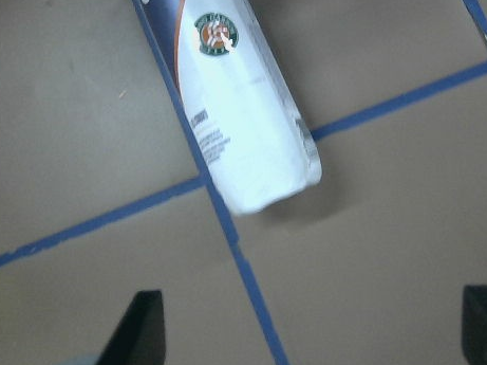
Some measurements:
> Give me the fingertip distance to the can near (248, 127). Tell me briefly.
Straight-line range from the fingertips to the can: 16.2 centimeters.
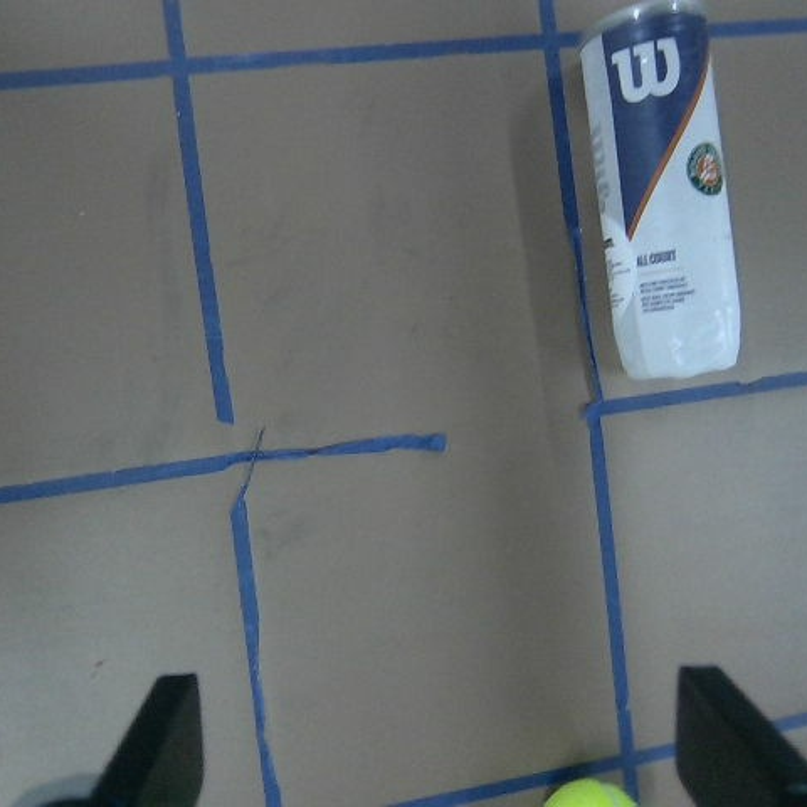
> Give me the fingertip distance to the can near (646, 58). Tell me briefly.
Straight-line range from the fingertips to the can: 40.4 centimeters.
